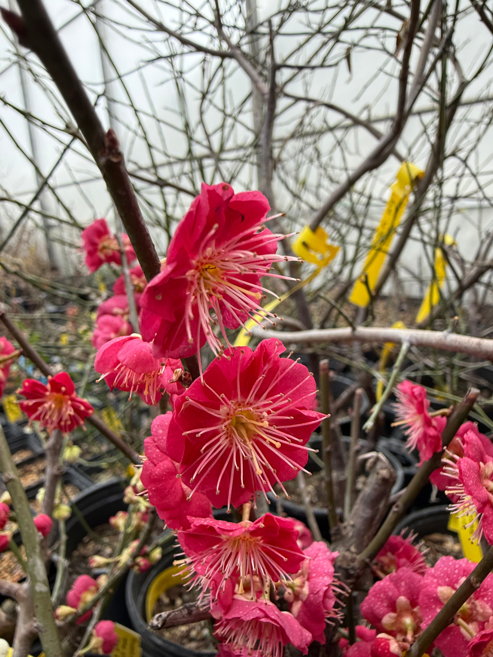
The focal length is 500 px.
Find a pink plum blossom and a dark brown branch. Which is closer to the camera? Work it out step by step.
Pink plum blossom: at (211, 272), depth ≈ 9.4 cm
Dark brown branch: at (419, 479), depth ≈ 13.3 cm
Compare the depths: 9.4 < 13.3
Closer: pink plum blossom
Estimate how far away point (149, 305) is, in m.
0.080
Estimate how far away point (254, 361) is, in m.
0.092
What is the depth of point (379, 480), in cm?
14.1
